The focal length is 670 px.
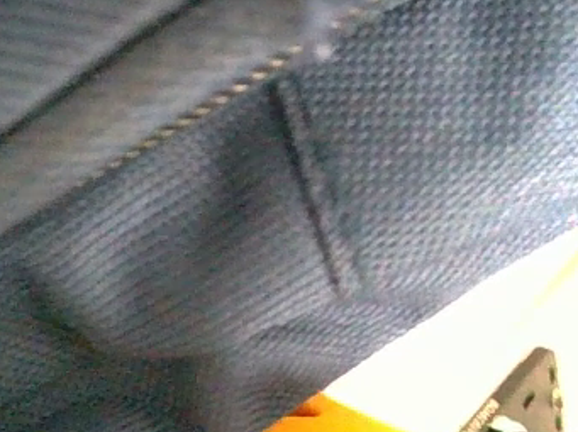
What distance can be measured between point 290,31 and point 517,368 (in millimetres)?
395

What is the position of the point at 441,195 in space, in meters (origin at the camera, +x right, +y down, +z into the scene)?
(0.014, -0.002, 0.062)

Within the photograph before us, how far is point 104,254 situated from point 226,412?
19mm

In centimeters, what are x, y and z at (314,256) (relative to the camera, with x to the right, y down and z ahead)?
(0.2, 0.4, 6.2)

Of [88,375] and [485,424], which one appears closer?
[88,375]

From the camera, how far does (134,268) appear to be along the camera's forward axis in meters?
0.06

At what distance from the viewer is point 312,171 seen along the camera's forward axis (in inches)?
2.40

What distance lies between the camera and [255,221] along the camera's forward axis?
0.06 metres

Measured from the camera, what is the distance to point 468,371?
37.3 centimetres

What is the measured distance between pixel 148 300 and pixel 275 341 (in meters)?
0.01

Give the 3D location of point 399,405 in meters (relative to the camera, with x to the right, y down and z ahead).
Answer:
(0.051, 0.089, 0.324)

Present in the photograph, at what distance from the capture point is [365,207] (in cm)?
6.2

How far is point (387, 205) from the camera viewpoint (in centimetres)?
6.2

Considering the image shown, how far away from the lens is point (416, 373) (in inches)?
13.11

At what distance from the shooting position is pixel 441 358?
35.1cm

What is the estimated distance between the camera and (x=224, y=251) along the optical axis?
2.47 inches

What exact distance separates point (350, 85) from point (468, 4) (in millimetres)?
13

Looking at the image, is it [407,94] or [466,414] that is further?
[466,414]

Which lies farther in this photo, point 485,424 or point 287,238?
point 485,424
